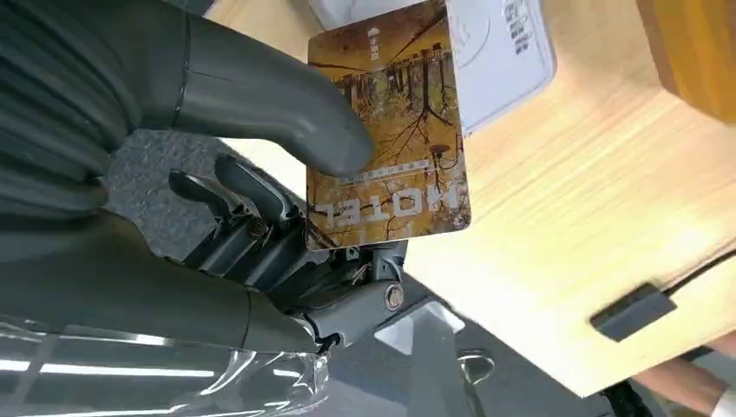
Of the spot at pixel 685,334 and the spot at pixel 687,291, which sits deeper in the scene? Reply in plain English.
My answer is the spot at pixel 685,334.

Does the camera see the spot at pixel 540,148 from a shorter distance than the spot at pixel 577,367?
Yep.

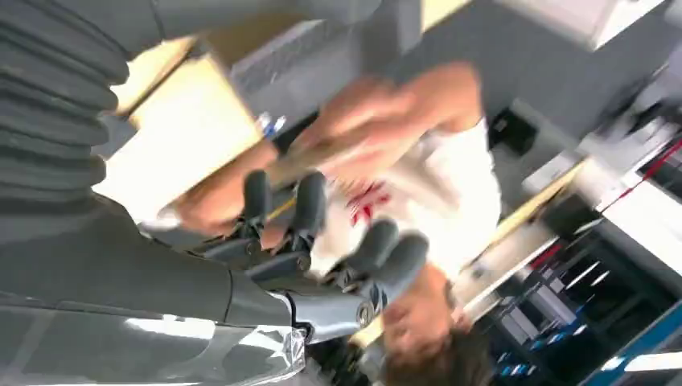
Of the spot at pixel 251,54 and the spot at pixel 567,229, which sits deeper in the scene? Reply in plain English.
My answer is the spot at pixel 567,229.

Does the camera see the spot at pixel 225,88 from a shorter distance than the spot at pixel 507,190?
Yep.

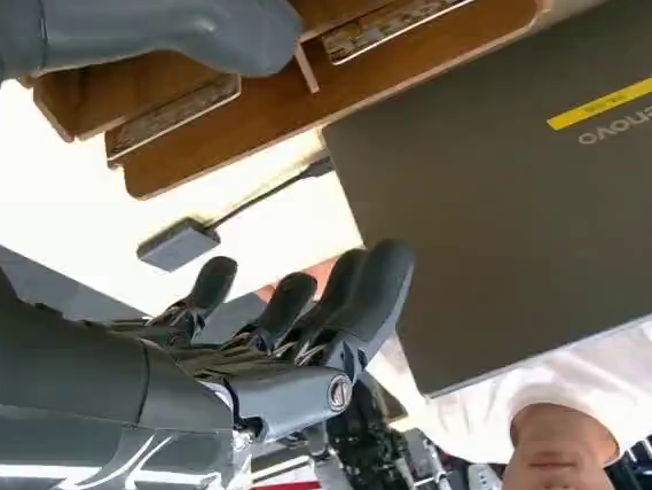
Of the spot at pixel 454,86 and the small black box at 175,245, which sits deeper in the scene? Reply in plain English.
My answer is the small black box at 175,245.

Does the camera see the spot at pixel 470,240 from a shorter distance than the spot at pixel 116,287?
Yep.

